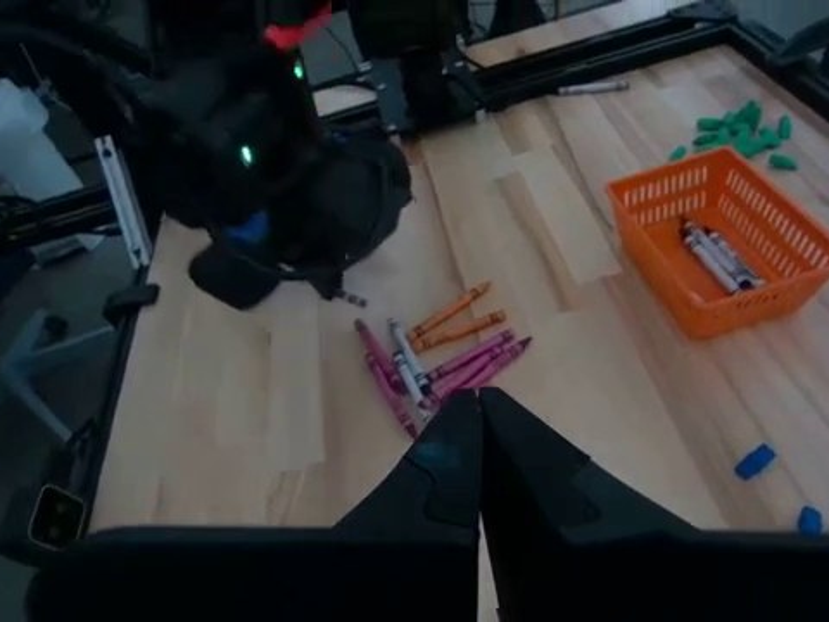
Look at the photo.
In the real world, how wide is the orange basket near (708,189)? -> 11.8 cm.
Give the 3D distance separating the orange basket near (708,189) and the magenta crayon near (505,337). -> 22.6 cm.
